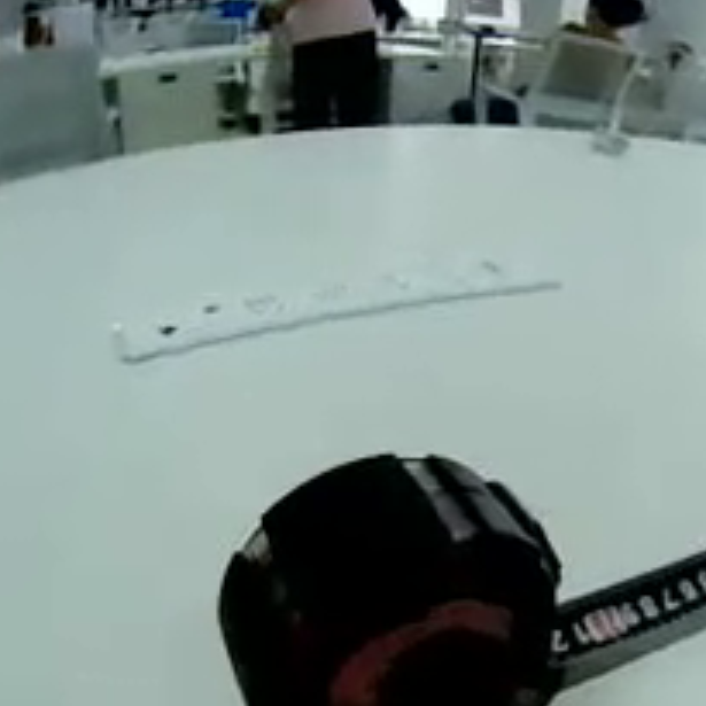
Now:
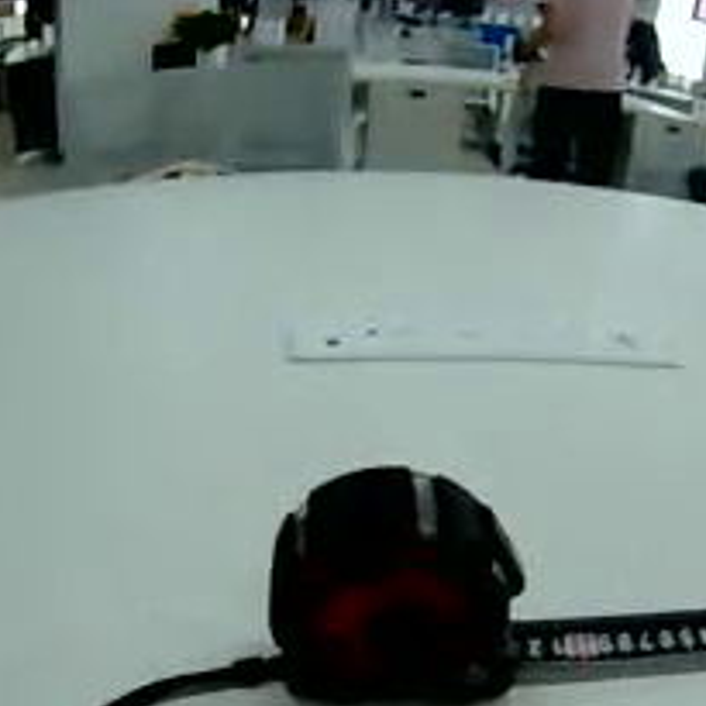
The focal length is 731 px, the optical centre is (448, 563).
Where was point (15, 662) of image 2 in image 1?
out of view
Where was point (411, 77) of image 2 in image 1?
[158, 63]
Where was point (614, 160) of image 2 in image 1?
[377, 107]
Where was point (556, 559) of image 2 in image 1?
hidden
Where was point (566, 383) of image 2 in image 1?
[446, 326]
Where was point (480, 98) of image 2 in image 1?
[228, 73]
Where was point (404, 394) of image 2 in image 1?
[272, 372]
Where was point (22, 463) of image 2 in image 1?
out of view
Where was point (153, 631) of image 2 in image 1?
out of view
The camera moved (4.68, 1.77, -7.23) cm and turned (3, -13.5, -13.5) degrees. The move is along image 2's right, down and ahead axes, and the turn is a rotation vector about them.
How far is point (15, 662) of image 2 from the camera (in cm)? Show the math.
Same point in image 1: out of view, so can't triangulate
Estimated depth: about 26.6 cm
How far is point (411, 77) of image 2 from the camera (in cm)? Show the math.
Same point in image 1: (158, 63)
Lens distortion: too large to triangulate
Estimated depth: about 297.1 cm
